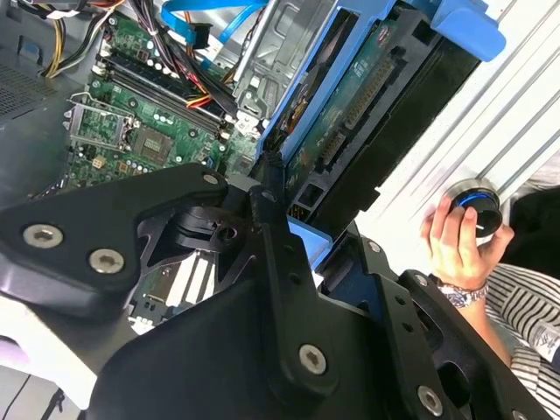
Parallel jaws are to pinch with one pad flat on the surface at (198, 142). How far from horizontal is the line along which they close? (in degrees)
88 degrees
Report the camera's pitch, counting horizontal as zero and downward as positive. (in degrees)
58 degrees
